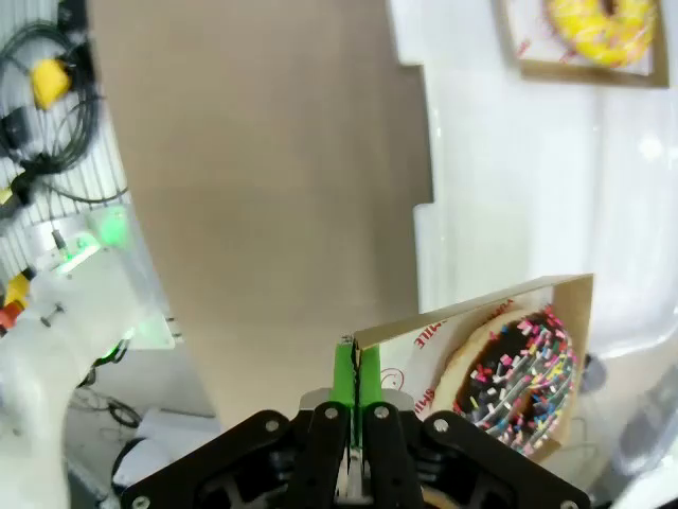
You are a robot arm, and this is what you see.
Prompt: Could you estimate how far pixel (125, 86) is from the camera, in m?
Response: 0.258

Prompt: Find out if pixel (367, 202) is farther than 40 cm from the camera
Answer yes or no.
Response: no

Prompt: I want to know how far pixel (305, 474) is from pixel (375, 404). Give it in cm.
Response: 3.3

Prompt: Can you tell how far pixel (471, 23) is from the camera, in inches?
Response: 8.7

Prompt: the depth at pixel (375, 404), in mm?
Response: 105

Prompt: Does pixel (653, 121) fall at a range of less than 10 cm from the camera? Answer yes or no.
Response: no

